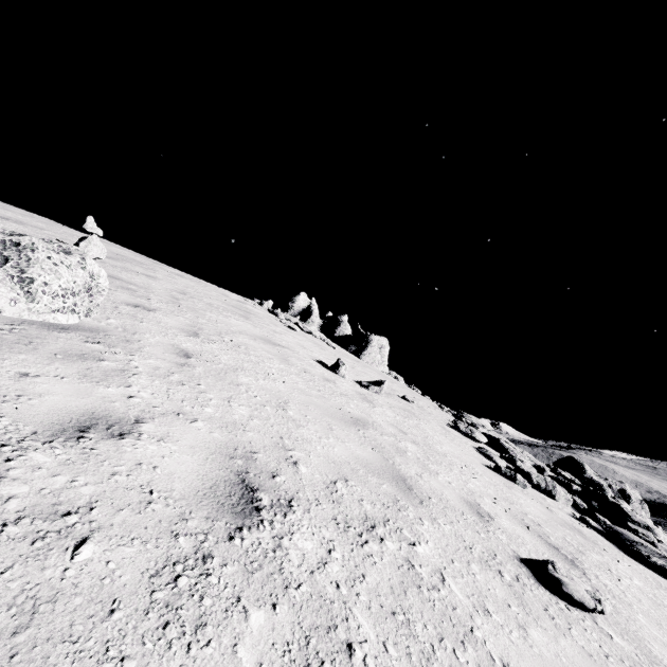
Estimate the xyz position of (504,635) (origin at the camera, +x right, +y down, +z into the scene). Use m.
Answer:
(1.03, 1.82, 2.04)

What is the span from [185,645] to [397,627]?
107 cm

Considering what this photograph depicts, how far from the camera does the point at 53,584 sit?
1202 millimetres

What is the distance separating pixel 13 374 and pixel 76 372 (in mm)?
459

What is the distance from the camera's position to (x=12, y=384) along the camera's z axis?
227 centimetres

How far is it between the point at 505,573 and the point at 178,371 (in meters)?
3.76

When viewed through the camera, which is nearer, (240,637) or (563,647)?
(240,637)

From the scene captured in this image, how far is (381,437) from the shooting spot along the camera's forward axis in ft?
17.4

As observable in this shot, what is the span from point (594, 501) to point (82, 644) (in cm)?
1143

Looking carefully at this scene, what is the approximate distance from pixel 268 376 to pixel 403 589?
152 inches

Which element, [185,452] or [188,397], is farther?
[188,397]

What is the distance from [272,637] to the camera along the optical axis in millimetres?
1369

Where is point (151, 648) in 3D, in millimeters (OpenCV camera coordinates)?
(-614, 1066, 1146)

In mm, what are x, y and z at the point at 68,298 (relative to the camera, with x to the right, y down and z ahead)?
(-2896, -380, 3696)

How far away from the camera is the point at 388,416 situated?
7.24 metres

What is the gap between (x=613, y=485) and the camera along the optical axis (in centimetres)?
2657

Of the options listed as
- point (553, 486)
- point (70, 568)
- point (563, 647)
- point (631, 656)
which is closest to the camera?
point (70, 568)

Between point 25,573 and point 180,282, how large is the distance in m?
11.7

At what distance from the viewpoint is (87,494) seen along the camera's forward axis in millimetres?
1653

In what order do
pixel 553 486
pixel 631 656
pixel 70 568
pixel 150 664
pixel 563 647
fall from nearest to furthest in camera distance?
pixel 150 664 < pixel 70 568 < pixel 563 647 < pixel 631 656 < pixel 553 486

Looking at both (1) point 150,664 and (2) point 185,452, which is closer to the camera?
(1) point 150,664

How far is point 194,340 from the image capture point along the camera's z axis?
5.55 m

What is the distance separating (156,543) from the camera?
156 centimetres
